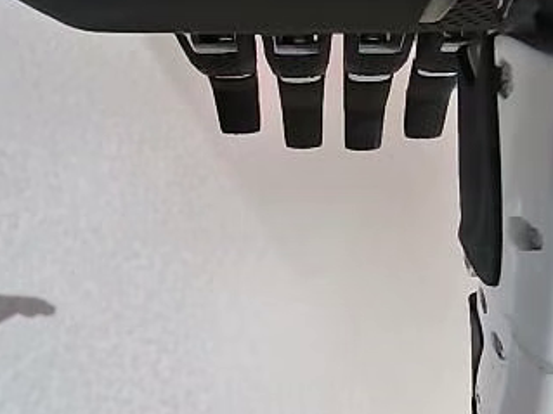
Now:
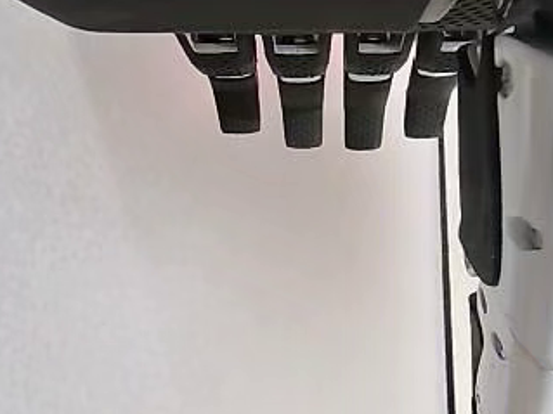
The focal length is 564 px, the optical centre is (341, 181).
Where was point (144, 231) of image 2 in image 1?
[293, 251]
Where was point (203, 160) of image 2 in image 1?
[321, 172]
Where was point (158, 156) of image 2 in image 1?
[284, 180]
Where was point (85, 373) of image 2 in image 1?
[286, 389]
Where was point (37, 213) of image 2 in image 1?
[206, 259]
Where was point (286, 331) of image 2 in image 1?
[439, 312]
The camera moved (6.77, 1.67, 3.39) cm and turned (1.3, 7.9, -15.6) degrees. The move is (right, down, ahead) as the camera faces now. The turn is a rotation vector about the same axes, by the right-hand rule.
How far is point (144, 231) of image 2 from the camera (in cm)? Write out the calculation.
Match in image 1: (293, 251)
Lens distortion: small
Without the rotation = (293, 251) rotated by (-1.3, -7.9, 15.6) degrees = (194, 239)
Disparity in x = 194 - 144 = 50 px
Pixels from centre = 194 - 341 = -147 px
Depth = (focal length * move right - pixels from centre * move ahead) / disparity = (564 * 6.77 - (-147) * 3.39) / 50 = (3818.28 - (-498.33)) / 50 = 4316.61 / 50 = 86.3 cm
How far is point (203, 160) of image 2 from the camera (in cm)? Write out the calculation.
Match in image 1: (321, 172)
Lens distortion: small
Without the rotation = (321, 172) rotated by (-1.3, -7.9, 15.6) degrees = (245, 169)
Disparity in x = 245 - 203 = 42 px
Pixels from centre = 245 - 341 = -96 px
Depth = (focal length * move right - pixels from centre * move ahead) / disparity = (564 * 6.77 - (-96) * 3.39) / 42 = (3818.28 - (-325.44)) / 42 = 4143.72 / 42 = 98.7 cm
